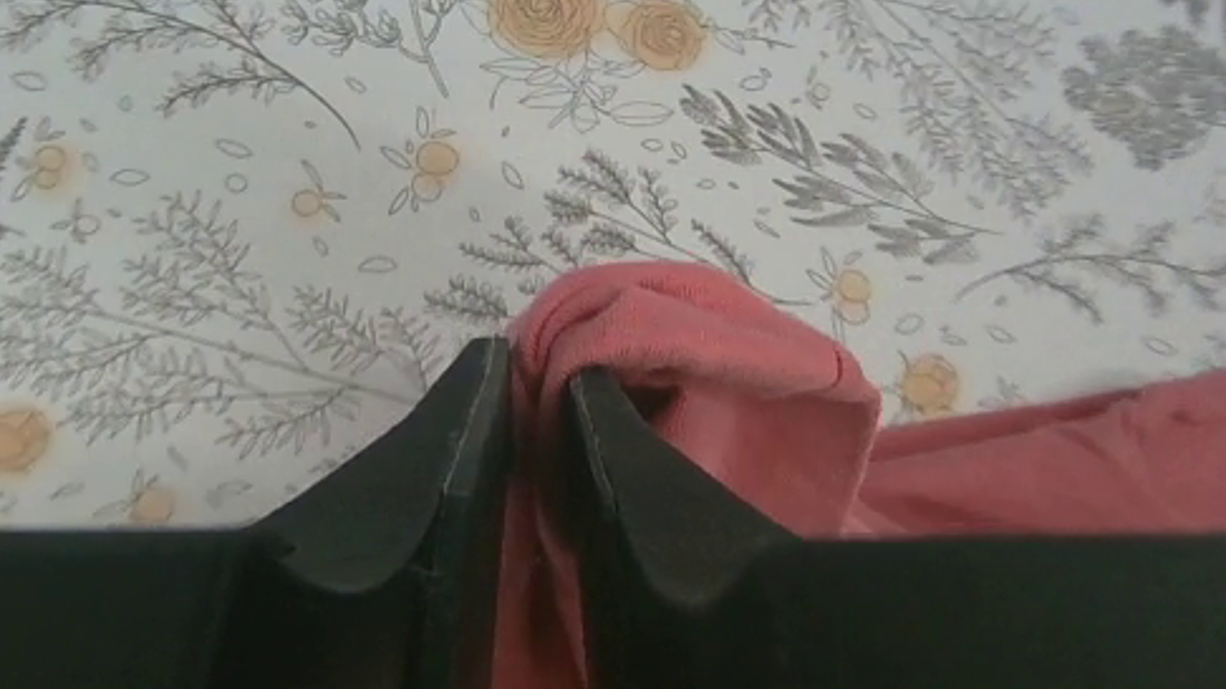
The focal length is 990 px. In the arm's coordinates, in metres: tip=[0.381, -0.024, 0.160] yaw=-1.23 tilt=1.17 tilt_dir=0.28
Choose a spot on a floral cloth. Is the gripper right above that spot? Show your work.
Floral cloth: pixel (248, 1)
Going straight down, the gripper lands at: (531, 368)
Offset right in the picture ≈ -0.076 m
Offset up in the picture ≈ 0.143 m
Picture right, in the arm's axes = (cos(yaw), sin(yaw)) = (cos(-1.23), sin(-1.23)) = (0.334, -0.942)
Picture up, in the arm's axes = (-sin(yaw), cos(yaw)) = (0.942, 0.334)
Move = offset right * picture right + offset up * picture up = -0.076 * (0.334, -0.942) + 0.143 * (0.942, 0.334) = (0.109, 0.119) m
New position = tip + move = (0.381, -0.024) + (0.109, 0.119) = (0.490, 0.095) m
Length of the move = sqrt(0.109^2 + 0.119^2) = 0.161 m
Lined up (within 0.02 m)? 0.161 >= 0.02, so no
